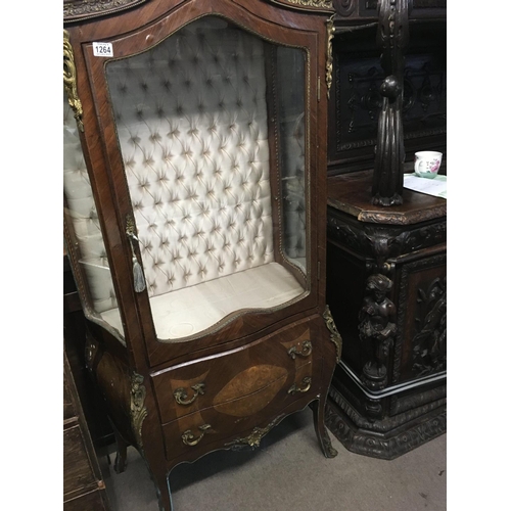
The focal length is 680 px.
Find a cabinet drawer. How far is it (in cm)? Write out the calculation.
Position in the image: (235, 372)
Opposite edges: (157, 401), (315, 341)
Size in the image = √((315 - 157)² + (401 - 341)²) = 169 px
True size ≈ 50.7 cm
Depth = focal length · true size / size in the image = 680 · 50.7 / 169 = 204.0 cm
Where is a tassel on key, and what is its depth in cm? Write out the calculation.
Position in the image: (134, 258)
Opposite edges: (129, 217), (140, 291)
Size in the image = √((140 - 129)² + (291 - 217)²) = 75 px
True size ≈ 20.3 cm
Depth = focal length · true size / size in the image = 680 · 20.3 / 75 = 184.1 cm
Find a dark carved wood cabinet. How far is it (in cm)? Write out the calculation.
Position in the image: (386, 319)
Opposite edges: (370, 174), (390, 458)
Size in the image = √((390 - 370)² + (458 - 174)²) = 285 px
True size ≈ 98.8 cm
Depth = focal length · true size / size in the image = 680 · 98.8 / 285 = 235.7 cm
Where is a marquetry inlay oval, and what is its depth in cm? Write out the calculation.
Position in the image: (250, 390)
Opposite edges: (216, 409), (285, 370)
Size in the image = √((285 - 216)² + (409 - 370)²) = 79 px
True size ≈ 24.5 cm
Depth = focal length · true size / size in the image = 680 · 24.5 / 79 = 210.9 cm
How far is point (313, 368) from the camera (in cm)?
222.8
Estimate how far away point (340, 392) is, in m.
2.620
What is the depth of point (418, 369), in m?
2.455
